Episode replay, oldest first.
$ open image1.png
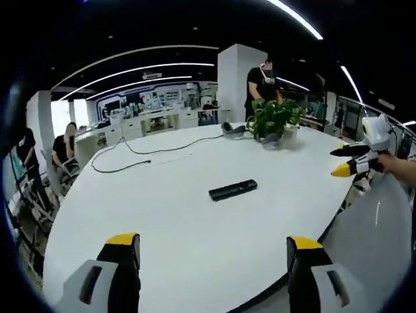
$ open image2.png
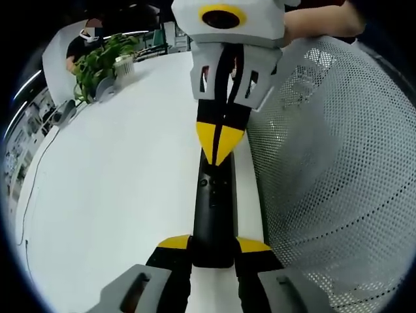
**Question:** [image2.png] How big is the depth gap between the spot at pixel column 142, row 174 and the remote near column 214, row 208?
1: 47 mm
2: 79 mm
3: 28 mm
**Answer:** 1: 47 mm

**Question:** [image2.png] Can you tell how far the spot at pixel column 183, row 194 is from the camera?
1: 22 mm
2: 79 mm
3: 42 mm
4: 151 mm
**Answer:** 4: 151 mm

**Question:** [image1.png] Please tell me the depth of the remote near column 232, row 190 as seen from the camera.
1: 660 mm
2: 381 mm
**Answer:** 2: 381 mm

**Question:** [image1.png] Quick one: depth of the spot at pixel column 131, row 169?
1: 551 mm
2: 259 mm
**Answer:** 1: 551 mm

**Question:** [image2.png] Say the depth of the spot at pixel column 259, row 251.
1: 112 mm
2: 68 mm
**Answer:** 2: 68 mm

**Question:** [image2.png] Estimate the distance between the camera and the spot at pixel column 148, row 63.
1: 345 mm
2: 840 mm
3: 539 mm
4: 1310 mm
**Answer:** 2: 840 mm

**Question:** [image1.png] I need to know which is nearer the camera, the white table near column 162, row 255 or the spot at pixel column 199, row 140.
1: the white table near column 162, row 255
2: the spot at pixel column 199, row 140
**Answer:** 1: the white table near column 162, row 255

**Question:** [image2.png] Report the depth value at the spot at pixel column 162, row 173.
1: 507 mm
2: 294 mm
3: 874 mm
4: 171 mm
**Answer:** 4: 171 mm

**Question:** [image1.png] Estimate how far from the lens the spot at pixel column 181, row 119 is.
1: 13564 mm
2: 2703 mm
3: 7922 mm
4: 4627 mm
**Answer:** 2: 2703 mm

